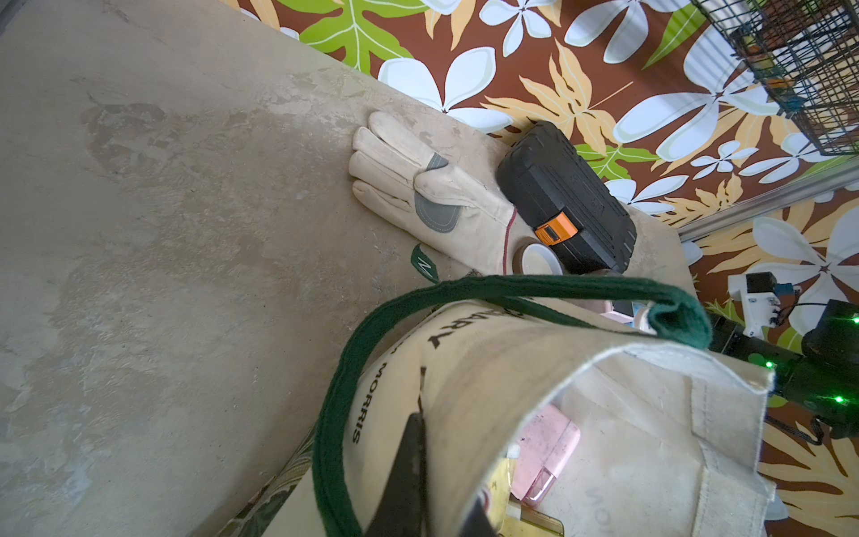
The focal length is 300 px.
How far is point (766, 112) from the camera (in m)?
0.477
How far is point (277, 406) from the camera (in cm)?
25.4
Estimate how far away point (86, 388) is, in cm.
20.6
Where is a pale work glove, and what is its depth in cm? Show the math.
Location: (416, 189)
Edges: (353, 143), (507, 254)
Size in the image = √((507 - 353)² + (254 - 143)²) = 190 px
Real size ≈ 24.5 cm
Depth = focal length × real size / size in the image = 300 × 24.5 / 190 = 38.7 cm
